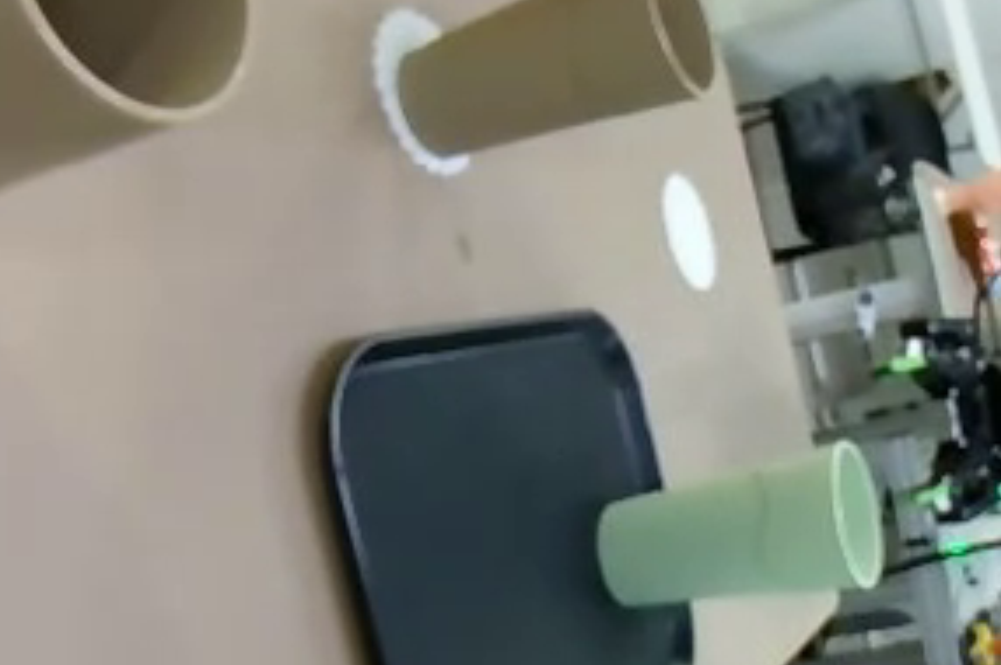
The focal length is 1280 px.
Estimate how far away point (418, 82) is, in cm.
65.8
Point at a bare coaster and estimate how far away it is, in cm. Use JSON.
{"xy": [691, 229], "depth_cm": 103.7}
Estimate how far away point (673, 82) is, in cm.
62.1
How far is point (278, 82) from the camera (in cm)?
56.7
